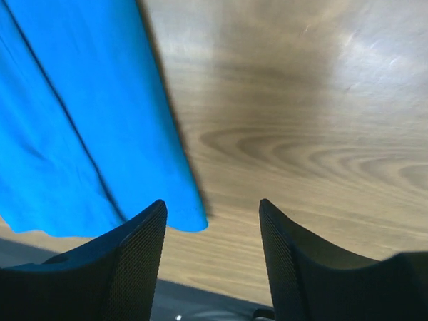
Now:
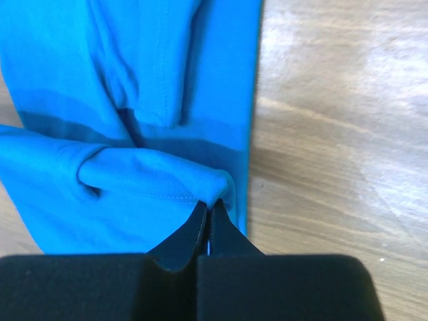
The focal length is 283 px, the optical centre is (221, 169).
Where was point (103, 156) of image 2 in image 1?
out of view
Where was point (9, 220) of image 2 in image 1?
out of view
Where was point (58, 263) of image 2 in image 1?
on the gripper
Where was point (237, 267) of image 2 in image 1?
on the gripper
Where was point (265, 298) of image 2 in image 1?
on the gripper
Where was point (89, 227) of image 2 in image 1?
out of view
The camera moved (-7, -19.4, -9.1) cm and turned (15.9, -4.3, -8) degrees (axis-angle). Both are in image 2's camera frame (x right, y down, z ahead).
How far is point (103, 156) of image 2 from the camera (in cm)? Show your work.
Match in image 1: out of view, so can't triangulate
Estimated depth ≈ 17.4 cm
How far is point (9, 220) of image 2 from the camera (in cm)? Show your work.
Match in image 1: out of view, so can't triangulate
Estimated depth ≈ 28.5 cm
